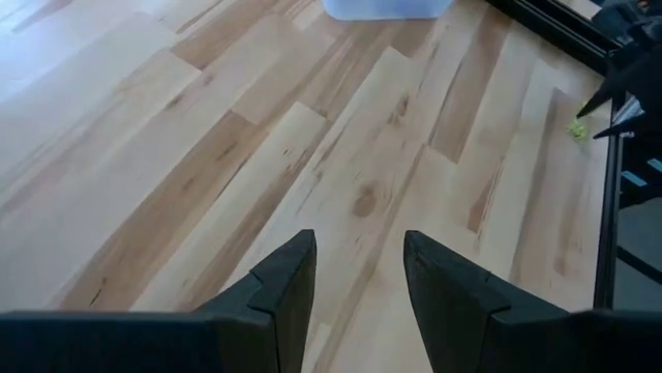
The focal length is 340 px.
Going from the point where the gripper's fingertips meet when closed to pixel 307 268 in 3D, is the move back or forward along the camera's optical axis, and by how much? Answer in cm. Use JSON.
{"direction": "back", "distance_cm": 2.6}

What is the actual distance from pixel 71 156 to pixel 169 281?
125 mm

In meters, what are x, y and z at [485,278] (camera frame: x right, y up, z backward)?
(0.033, -0.019, -0.073)

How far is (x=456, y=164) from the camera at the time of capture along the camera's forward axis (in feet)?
1.177

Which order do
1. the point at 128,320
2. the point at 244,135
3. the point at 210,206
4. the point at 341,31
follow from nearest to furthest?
1. the point at 128,320
2. the point at 210,206
3. the point at 244,135
4. the point at 341,31

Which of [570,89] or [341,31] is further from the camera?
[570,89]

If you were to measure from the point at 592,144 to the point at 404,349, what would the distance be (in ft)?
1.242

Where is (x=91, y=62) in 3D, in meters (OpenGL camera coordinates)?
(-0.213, 0.112, -0.292)

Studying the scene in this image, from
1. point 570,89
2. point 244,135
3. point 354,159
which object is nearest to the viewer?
point 244,135

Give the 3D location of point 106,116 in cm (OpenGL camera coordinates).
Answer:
(-19.0, 6.1, -27.7)

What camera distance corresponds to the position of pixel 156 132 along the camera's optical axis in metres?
0.284

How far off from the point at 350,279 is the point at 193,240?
0.128 meters

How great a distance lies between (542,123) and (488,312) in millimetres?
448

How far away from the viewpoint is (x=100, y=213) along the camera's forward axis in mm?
247

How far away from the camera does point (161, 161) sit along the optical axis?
0.903ft

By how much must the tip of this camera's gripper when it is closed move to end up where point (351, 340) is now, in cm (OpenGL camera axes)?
(0.4, -9.8, -15.0)

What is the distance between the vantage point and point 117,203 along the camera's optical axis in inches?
9.98

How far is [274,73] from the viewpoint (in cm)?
34.2

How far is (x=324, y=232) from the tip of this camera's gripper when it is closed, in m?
0.181

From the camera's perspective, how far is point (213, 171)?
28.3 cm

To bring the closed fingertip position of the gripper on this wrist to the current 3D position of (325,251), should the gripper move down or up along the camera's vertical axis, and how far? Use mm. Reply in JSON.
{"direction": "down", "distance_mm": 33}

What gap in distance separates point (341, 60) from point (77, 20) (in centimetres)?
25.5

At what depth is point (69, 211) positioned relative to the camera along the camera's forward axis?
0.242 m

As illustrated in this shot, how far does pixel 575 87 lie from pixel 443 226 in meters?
0.341

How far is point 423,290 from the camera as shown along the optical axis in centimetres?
8.9

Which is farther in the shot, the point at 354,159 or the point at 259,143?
the point at 354,159

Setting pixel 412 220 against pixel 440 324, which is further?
pixel 412 220
